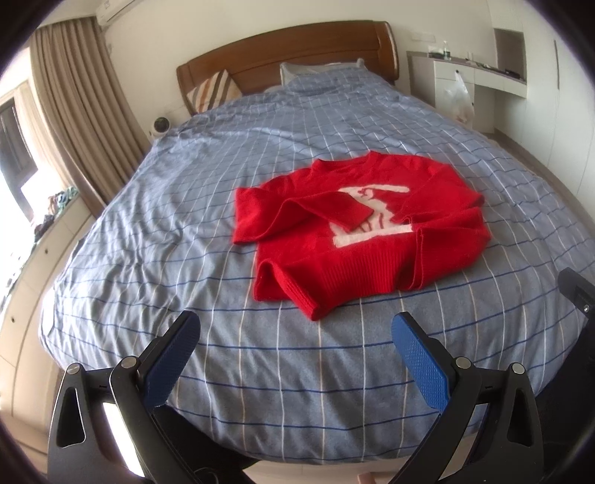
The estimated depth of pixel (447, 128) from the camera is 536 millimeters.
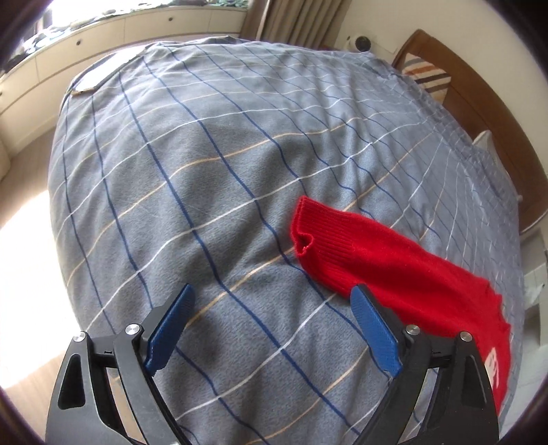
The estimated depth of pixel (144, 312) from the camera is 111 millimeters.
